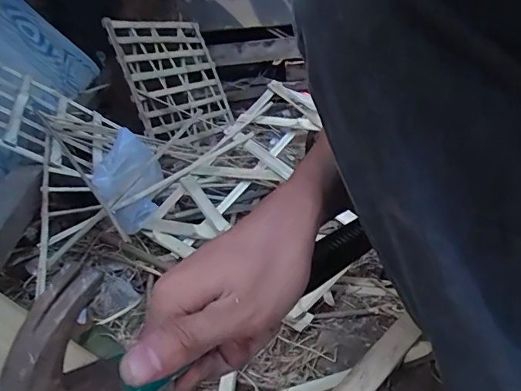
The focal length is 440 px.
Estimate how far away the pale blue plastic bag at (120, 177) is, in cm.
91.5
